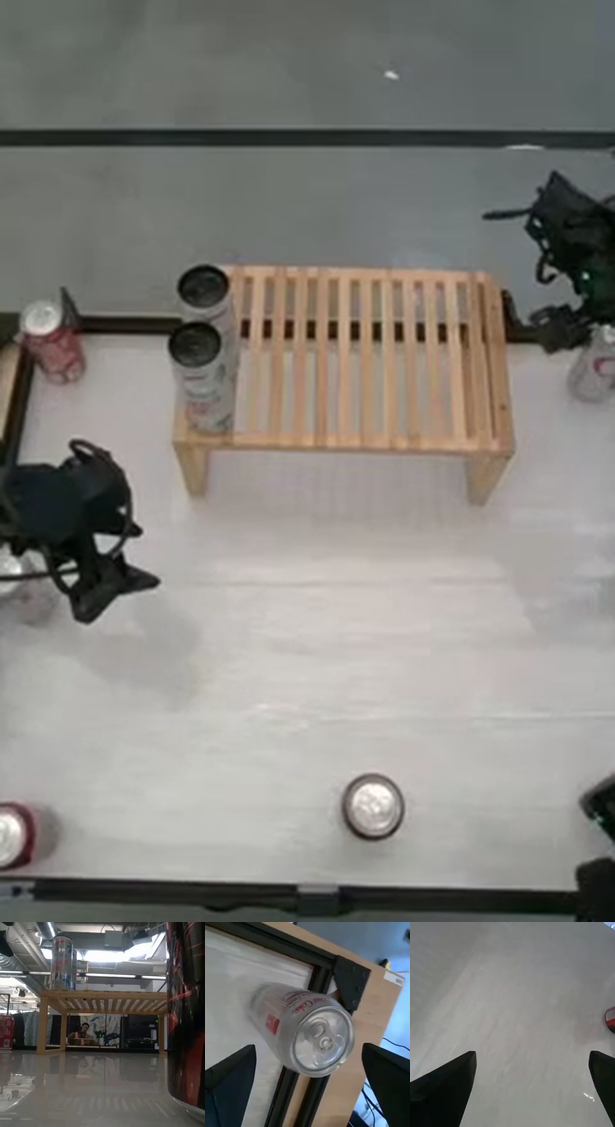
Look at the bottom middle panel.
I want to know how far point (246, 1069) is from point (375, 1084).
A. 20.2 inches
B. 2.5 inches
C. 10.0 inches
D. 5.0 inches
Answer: B. 2.5 inches
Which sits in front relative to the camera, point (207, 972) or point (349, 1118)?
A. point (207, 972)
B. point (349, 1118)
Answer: A. point (207, 972)
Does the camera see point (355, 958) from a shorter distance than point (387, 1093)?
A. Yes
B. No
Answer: B. No
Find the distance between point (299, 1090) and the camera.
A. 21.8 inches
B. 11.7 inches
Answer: B. 11.7 inches
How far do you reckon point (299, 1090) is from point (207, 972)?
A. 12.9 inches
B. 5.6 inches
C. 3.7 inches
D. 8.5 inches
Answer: D. 8.5 inches
